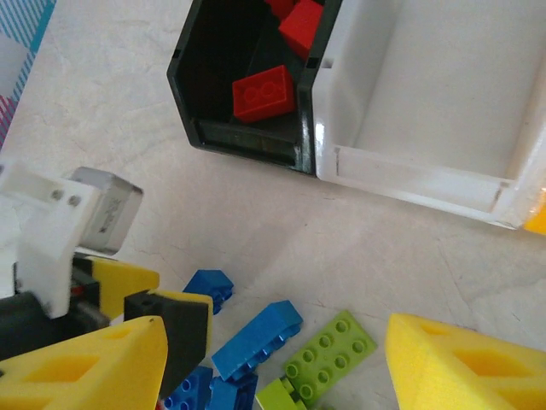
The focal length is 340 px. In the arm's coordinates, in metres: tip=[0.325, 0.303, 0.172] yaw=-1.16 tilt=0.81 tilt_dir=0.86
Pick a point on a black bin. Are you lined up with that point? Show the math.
Black bin: pixel (183, 77)
Spot straight below the gripper: (368, 307)
Gap right in the picture ≈ -0.111 m
Gap up in the picture ≈ 0.168 m
Picture right, in the arm's axes = (cos(yaw), sin(yaw)) = (cos(-1.16), sin(-1.16)) = (0.399, -0.917)
Picture up, in the arm's axes = (-sin(yaw), cos(yaw)) = (0.917, 0.399)
Move = gap right * picture right + gap up * picture up = -0.111 * (0.399, -0.917) + 0.168 * (0.917, 0.399) = (0.110, 0.169) m
New position = tip + move = (0.325, 0.303) + (0.110, 0.169) = (0.435, 0.472) m
Distance to move = sqrt(0.110^2 + 0.169^2) = 0.202 m
Lined up (within 0.02 m)? 0.202 >= 0.02, so no
